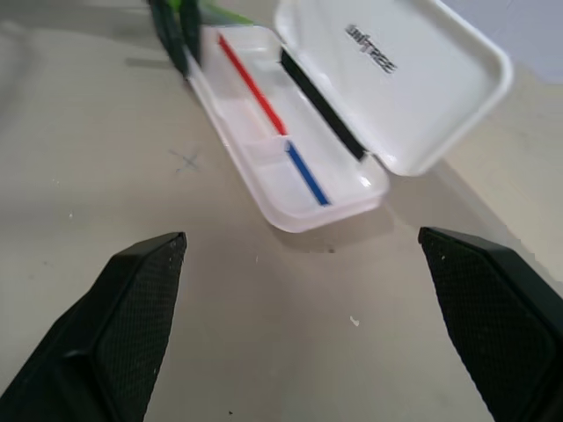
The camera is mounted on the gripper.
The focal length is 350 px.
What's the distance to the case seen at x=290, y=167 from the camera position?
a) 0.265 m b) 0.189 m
a)
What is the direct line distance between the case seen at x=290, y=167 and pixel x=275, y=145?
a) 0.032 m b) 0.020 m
b)
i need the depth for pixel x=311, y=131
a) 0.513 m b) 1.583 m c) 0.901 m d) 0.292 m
d)
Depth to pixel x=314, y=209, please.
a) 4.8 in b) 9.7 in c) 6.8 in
b)
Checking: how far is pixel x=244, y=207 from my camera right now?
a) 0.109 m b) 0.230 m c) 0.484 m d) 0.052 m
b)
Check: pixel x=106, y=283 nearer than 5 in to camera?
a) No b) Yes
b)
